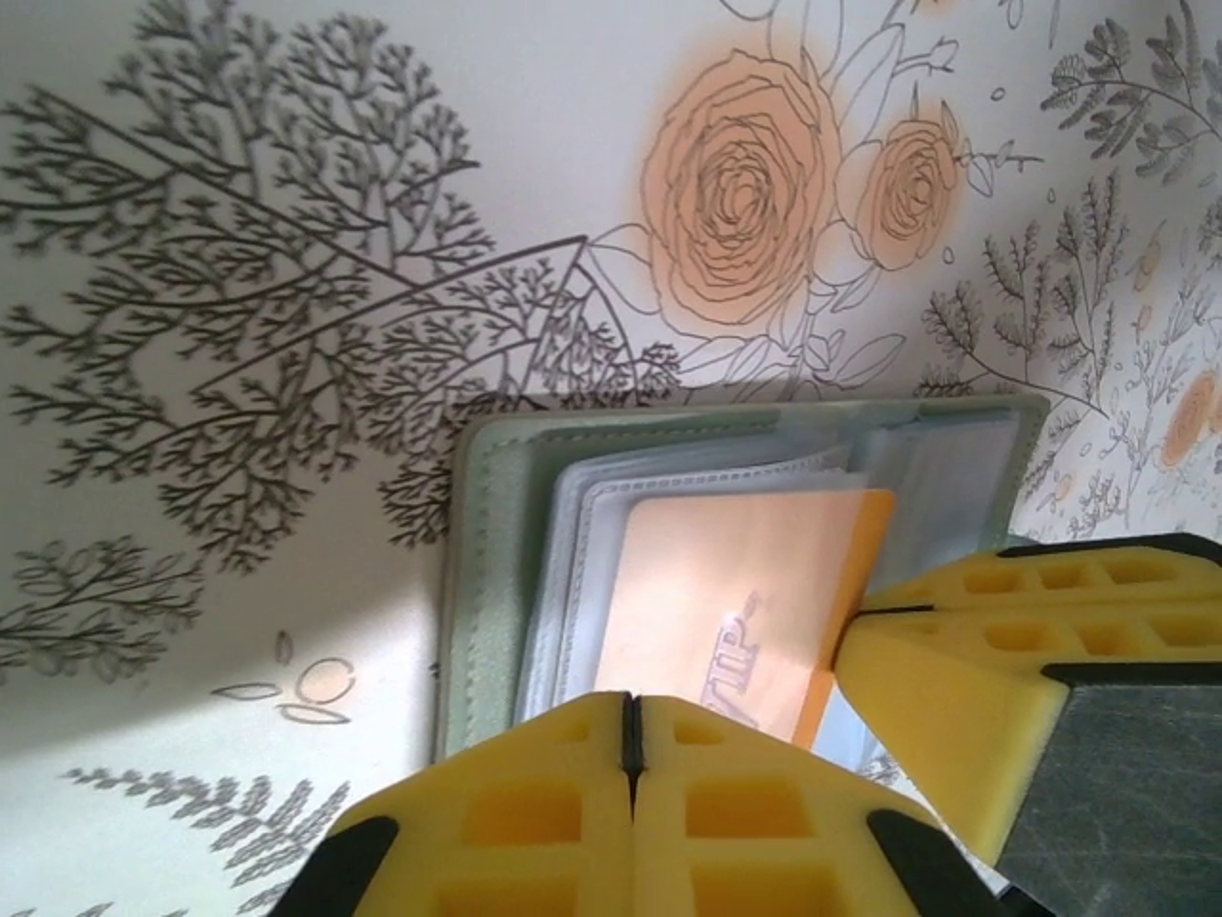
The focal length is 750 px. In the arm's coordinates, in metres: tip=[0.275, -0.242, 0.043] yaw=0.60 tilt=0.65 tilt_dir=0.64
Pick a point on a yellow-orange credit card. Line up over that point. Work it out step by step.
Yellow-orange credit card: at (736, 597)
Where the gripper would land: (534, 639)
Error right in the image ≈ 0.034 m
Error up in the image ≈ -0.003 m
Image right, in the arm's axes = (cos(yaw), sin(yaw)) = (cos(0.60), sin(0.60)) = (0.825, 0.565)
Image up, in the arm's axes = (-sin(yaw), cos(yaw)) = (-0.565, 0.825)
Move = error right × image right + error up × image up = 0.034 × (0.825, 0.565) + (-0.003) × (-0.565, 0.825) = (0.030, 0.017) m
New position = tip + move = (0.275, -0.242) + (0.030, 0.017) = (0.305, -0.225) m
Length of the move = √(0.030² + 0.017²) = 0.034 m
Lined up to begin with (within 0.02 m)? 0.034 ≥ 0.02, so no
